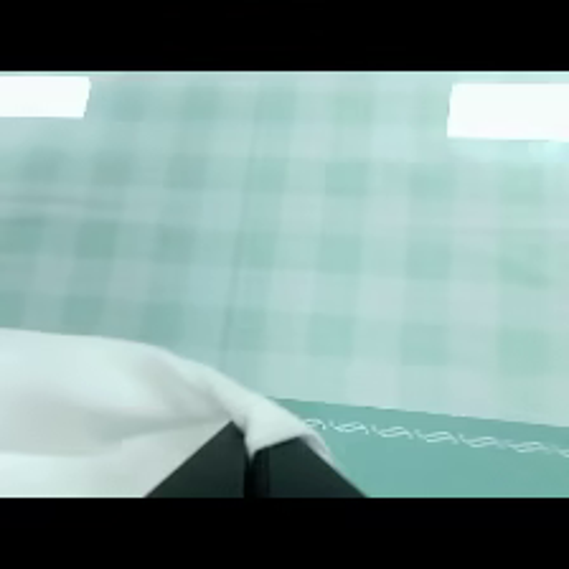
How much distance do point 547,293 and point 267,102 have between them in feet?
1.140

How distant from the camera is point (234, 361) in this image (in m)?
0.568

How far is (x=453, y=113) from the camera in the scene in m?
0.606

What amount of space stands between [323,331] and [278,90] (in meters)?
0.279

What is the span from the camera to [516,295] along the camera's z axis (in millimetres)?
545

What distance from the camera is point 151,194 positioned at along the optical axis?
0.633 meters

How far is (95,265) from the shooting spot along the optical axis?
2.040 feet

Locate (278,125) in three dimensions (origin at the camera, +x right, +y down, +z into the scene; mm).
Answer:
(34, -207, 631)

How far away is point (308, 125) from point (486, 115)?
0.181m

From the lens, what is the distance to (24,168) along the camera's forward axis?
2.188 feet

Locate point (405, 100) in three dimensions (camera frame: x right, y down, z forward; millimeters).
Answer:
(168, -229, 618)

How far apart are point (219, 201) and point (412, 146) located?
20.8 cm

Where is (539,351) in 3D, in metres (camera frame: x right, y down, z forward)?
(0.265, 0.032, 0.528)

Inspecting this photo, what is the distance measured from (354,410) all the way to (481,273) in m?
0.180

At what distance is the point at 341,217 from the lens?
1.944ft

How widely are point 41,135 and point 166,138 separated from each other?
0.149 metres

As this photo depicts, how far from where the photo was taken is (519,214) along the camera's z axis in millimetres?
566

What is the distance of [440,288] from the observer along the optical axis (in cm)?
55.8
